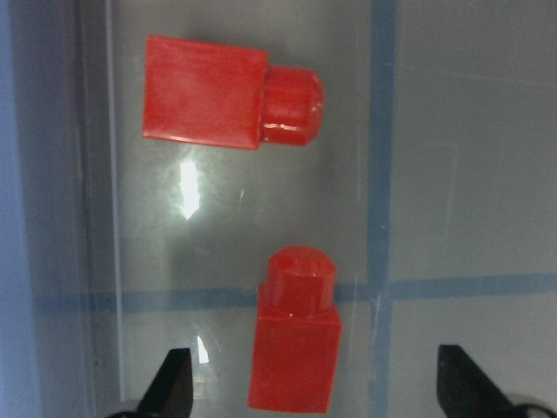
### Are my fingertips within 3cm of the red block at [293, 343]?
yep

